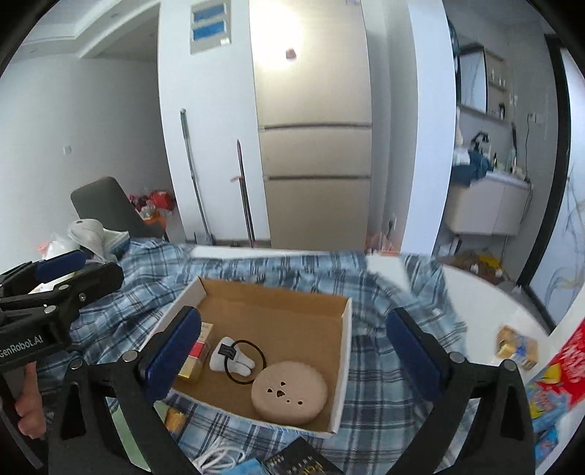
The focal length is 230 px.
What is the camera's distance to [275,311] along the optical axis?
1.077ft

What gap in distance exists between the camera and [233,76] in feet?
3.941

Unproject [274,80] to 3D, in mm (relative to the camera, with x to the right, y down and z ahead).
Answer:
(-79, -733, 808)

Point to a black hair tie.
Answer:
[231, 354]

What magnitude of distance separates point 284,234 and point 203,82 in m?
1.271

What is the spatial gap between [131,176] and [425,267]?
129.25 inches

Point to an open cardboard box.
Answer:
(344, 335)

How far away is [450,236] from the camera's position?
155.7cm

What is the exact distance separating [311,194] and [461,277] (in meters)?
0.820

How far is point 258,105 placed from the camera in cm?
87.9

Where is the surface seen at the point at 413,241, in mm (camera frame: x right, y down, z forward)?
(746, -17, 1236)

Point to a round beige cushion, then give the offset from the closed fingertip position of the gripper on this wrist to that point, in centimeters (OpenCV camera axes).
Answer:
(289, 391), offset (-0.4, 12.3, 7.6)

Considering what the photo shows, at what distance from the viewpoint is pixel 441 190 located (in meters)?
1.036

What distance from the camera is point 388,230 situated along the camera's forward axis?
1.531 m

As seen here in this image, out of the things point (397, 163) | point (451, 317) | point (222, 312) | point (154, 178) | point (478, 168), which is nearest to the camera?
point (451, 317)

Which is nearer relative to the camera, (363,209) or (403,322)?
(403,322)

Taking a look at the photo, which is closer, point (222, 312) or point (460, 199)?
point (222, 312)

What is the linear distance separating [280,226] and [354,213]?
39.1cm

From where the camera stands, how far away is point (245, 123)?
1.386 m

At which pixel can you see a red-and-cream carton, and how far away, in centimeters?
[196, 356], 23.4 centimeters

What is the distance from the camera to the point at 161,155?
284.4 cm

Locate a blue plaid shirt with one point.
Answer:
[402,365]
